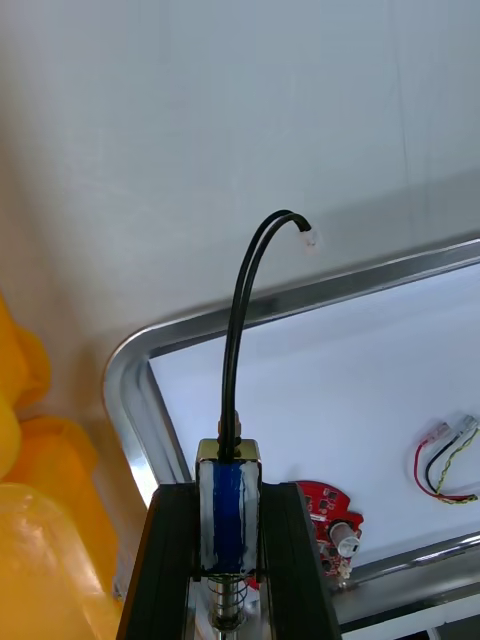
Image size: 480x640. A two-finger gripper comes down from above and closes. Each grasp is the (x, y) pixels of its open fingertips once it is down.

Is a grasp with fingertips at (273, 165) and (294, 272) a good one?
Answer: Yes

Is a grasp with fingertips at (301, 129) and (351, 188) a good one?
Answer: No

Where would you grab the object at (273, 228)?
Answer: [[235, 203], [310, 249]]

